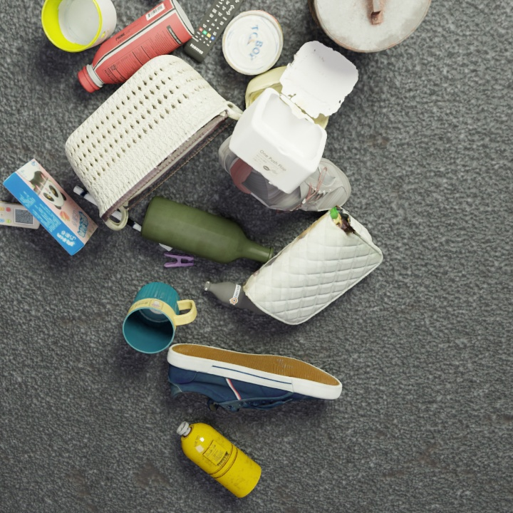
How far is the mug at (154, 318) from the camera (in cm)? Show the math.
Opposite edges: (175, 289), (134, 350)
Actual size: about 11.9 cm
Size in pixels = sqrt((175 - 134)^2 + (350 - 289)^2) = 73 px
Focal length: about 650 px
Depth = focal length * actual size / size in pixels = 650 * 11.9 / 73 = 106.0 cm
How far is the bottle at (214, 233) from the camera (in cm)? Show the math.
Opposite edges: (145, 214), (271, 256)
Actual size: about 20.9 cm
Size in pixels = sqrt((271 - 145)^2 + (256 - 214)^2) = 133 px
Depth = focal length * actual size / size in pixels = 650 * 20.9 / 133 = 102.1 cm
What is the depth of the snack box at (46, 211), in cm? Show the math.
Opposite edges: (17, 169), (86, 242)
Actual size: about 15.9 cm
Size in pixels = sqrt((86 - 17)^2 + (242 - 169)^2) = 100 px
Depth = focal length * actual size / size in pixels = 650 * 15.9 / 100 = 103.3 cm
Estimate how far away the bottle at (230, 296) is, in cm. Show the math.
Opposite edges: (204, 284), (264, 313)
Actual size: about 11.0 cm
Size in pixels = sqrt((264 - 204)^2 + (313 - 284)^2) = 67 px
Depth = focal length * actual size / size in pixels = 650 * 11.0 / 67 = 106.7 cm
